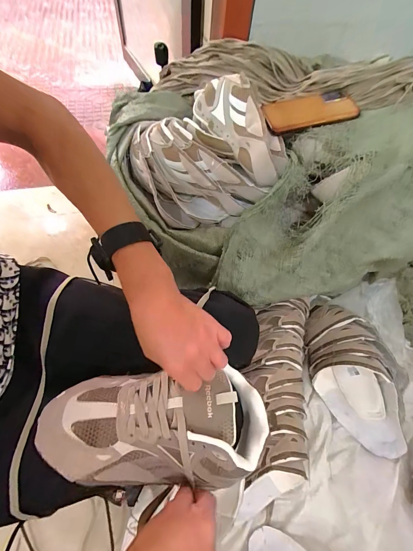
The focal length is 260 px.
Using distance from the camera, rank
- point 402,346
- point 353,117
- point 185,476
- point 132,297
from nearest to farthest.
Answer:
1. point 132,297
2. point 185,476
3. point 353,117
4. point 402,346

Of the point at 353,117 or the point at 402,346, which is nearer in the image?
the point at 353,117

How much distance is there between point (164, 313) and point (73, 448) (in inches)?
6.59

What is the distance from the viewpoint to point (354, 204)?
45.0 cm

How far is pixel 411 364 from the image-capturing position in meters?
0.698

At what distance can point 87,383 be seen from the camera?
32.1cm

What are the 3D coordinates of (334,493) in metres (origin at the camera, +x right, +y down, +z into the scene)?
(0.271, 0.462, 0.559)

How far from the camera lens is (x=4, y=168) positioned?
954 mm

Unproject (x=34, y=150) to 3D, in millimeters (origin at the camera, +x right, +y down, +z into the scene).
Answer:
(-159, -115, 243)

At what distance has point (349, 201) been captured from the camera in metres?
0.434

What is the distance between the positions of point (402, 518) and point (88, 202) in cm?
81.1

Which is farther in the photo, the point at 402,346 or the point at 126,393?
the point at 402,346

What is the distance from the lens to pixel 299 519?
0.538 metres

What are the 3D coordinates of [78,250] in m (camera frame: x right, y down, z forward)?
(-0.428, -0.083, 0.877)

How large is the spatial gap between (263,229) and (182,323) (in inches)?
12.72

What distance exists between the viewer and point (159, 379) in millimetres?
308

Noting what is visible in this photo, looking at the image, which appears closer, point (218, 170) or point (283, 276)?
point (218, 170)

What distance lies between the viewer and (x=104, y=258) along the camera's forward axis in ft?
0.841

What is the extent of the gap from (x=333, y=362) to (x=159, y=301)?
1.664 ft

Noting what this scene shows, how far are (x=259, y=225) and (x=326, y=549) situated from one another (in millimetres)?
659

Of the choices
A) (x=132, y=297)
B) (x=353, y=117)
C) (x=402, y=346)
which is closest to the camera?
(x=132, y=297)

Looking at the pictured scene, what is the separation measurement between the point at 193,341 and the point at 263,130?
38.8cm

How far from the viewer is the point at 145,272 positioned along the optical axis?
0.248m
